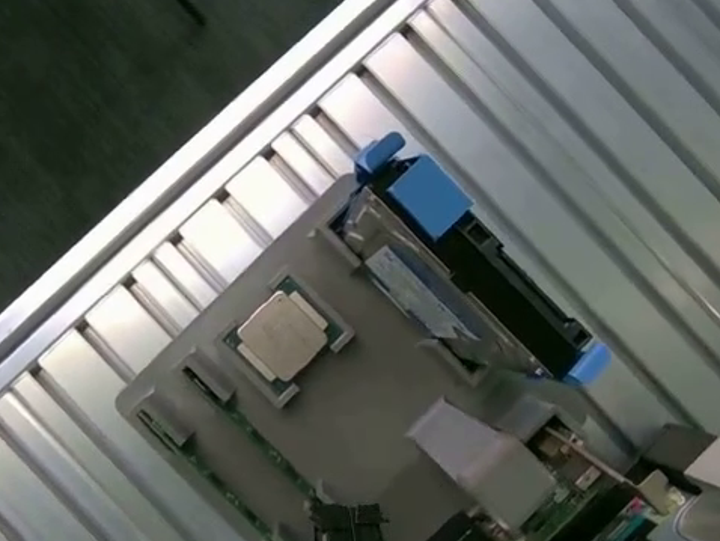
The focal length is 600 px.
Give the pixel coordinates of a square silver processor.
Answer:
[283, 339]

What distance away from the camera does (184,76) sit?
123.2 cm

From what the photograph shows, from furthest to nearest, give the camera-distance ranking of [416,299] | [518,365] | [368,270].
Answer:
[368,270] > [416,299] > [518,365]

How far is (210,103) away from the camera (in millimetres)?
1231

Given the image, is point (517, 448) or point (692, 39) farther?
point (692, 39)

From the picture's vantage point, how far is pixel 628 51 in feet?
1.34

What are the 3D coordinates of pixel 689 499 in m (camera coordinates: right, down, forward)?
(0.181, 0.126, 0.331)

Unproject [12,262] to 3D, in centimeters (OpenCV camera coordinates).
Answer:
(-70.5, -1.6, 115.5)

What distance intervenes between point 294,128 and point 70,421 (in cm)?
23.2

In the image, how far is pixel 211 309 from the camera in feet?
1.18

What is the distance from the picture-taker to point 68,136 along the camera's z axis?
3.920ft

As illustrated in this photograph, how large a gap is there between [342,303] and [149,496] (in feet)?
0.56

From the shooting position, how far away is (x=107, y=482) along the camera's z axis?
0.35 metres

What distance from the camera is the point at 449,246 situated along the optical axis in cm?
22.4

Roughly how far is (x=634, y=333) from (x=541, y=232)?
9.0 cm

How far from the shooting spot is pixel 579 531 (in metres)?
0.36

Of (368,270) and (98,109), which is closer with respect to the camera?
(368,270)

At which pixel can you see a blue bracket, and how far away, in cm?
(427, 198), 22.0 cm

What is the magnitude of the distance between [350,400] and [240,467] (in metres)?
0.08

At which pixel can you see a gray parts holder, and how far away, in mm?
(366, 416), 360 mm
